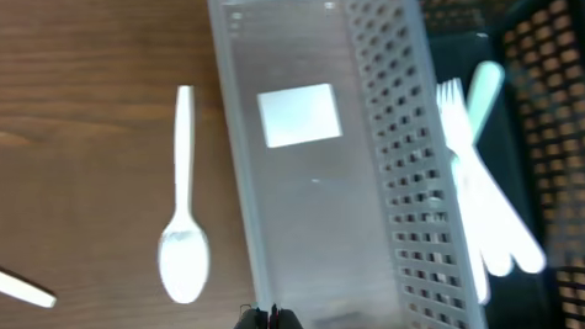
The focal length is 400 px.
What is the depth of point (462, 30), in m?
0.335
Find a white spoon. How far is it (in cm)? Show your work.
Pixel: (182, 250)
Edge pixels: (183, 86), (183, 302)
Size in pixels = 302 - 86 = 216 px
Physical size: about 16.8 cm
Distance from the camera = focal length * physical size / size in pixels = 400 * 16.8 / 216 = 31.1 cm
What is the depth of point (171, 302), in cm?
30.2
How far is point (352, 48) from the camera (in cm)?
33.3
